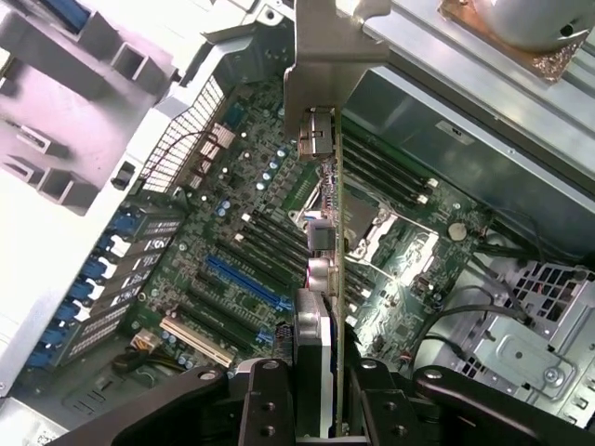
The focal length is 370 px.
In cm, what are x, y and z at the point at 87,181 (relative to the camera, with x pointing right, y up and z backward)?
(-23.3, 5.1, -40.5)

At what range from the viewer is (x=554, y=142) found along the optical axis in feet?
1.353

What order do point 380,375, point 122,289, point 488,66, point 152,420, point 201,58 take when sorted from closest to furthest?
point 152,420 < point 380,375 < point 201,58 < point 122,289 < point 488,66

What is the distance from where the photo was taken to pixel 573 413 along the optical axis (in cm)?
32.2

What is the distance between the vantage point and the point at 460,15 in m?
0.406

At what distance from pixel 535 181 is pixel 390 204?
0.489 feet

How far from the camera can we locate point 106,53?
0.404 meters

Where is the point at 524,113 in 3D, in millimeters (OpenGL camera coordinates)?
(260, 129, -412)

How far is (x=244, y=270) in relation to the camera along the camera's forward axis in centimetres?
39.5

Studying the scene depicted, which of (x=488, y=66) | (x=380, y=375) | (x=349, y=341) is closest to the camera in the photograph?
(x=380, y=375)

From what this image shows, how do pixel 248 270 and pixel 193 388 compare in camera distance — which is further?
pixel 248 270

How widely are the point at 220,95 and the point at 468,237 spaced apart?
0.295 metres

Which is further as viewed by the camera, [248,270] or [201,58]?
[248,270]

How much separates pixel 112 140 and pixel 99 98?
0.049 meters

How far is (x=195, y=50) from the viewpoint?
25.8 cm

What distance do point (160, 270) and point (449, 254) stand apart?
1.031 feet

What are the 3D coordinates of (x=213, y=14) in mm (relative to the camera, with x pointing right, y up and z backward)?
(-57, 145, -247)

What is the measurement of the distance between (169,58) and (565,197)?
40.1cm

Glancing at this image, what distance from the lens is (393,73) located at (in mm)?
245

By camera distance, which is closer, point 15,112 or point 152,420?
point 152,420

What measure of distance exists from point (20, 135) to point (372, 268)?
0.398 meters

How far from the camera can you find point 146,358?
1.158 ft

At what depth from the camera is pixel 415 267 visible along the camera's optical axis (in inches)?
13.69
